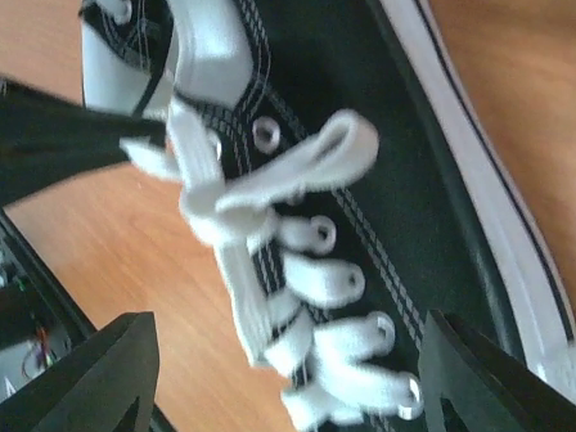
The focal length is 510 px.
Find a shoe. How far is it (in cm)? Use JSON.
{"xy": [352, 198], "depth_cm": 14.6}
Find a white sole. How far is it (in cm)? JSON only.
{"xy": [558, 359], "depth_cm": 12.3}
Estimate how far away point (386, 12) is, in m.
0.131
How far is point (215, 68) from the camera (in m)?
0.159
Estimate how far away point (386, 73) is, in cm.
13.0
